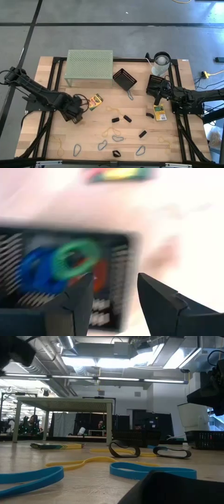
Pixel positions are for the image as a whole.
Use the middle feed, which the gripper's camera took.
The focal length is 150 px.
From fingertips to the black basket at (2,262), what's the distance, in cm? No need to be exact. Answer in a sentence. The distance from the fingertips to the black basket at (2,262) is 16 cm.
